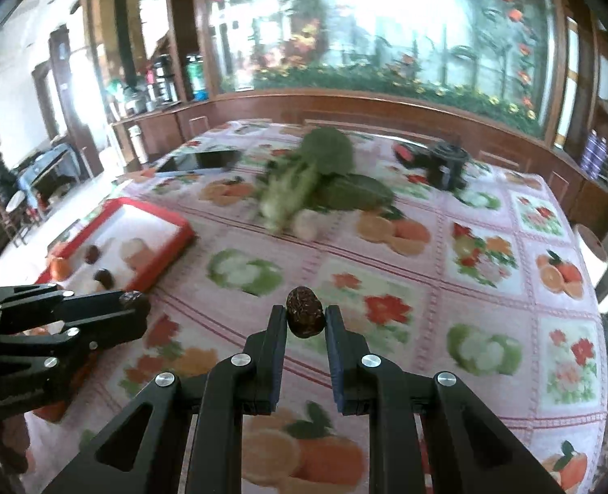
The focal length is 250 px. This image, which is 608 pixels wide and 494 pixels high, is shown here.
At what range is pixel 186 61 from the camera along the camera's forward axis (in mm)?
1016

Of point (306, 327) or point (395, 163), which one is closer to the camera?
point (306, 327)

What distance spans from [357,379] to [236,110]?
1437 mm

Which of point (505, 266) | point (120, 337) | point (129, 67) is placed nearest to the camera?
point (120, 337)

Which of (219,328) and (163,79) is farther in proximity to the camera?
(163,79)

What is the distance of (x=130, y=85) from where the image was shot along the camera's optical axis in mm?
1255

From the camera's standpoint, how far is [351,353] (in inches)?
3.32

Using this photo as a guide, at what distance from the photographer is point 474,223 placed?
0.898 feet

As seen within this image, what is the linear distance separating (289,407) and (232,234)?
0.20 m

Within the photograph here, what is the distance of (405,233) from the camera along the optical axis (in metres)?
0.27

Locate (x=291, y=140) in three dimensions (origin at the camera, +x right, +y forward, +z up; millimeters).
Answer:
(-26, 467, 213)

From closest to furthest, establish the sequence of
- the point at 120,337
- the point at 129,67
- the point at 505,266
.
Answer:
the point at 120,337, the point at 505,266, the point at 129,67

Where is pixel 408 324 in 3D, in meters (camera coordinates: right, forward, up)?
(0.088, 0.190, -0.065)

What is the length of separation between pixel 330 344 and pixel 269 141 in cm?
46.2

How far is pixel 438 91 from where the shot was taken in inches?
32.70

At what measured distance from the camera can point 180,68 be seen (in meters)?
1.08

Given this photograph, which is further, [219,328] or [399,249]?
[399,249]

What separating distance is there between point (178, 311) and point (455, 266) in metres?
0.28

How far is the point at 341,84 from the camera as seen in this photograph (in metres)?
0.99

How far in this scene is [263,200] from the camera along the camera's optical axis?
0.925 feet

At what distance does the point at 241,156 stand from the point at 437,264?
1.239 feet

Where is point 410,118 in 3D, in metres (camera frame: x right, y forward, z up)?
(0.470, 0.926, 0.568)

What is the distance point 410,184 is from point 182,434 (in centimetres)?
38.3
